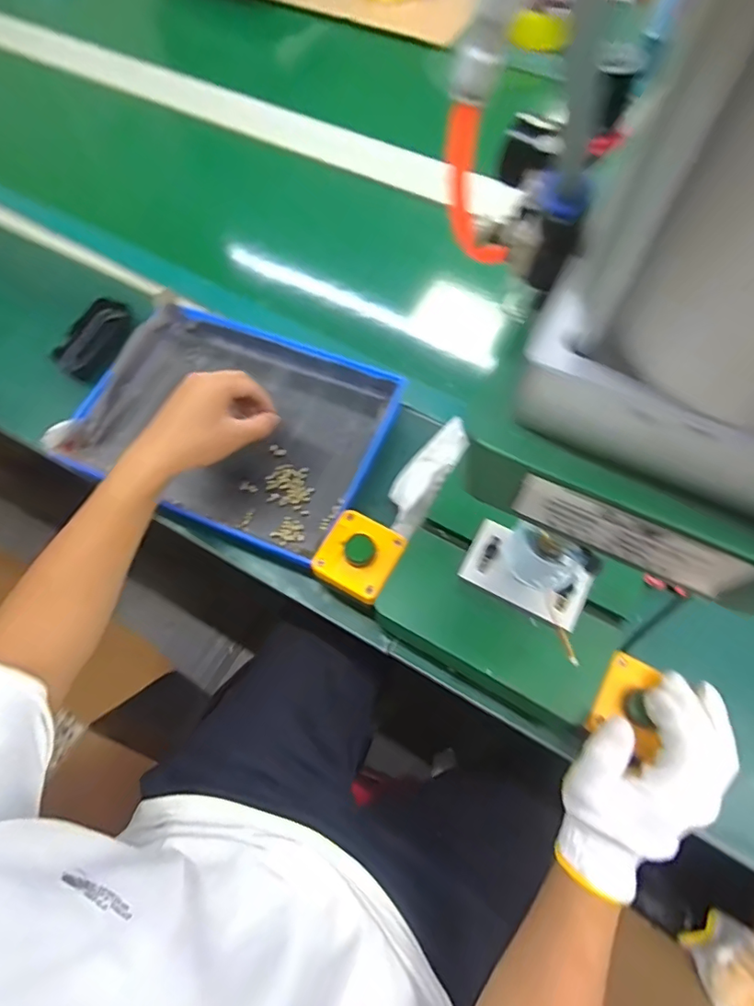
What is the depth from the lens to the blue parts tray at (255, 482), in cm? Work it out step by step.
Edges: (107, 370), (363, 481)
Actual size across the view ≈ 31.2 cm
Size in pixels = √((363 − 107)² + (481 − 370)²) = 279 px
Focal length ≈ 520 px
Depth = focal length × actual size ÷ size in pixels = 520 × 31.2 ÷ 279 = 58.2 cm
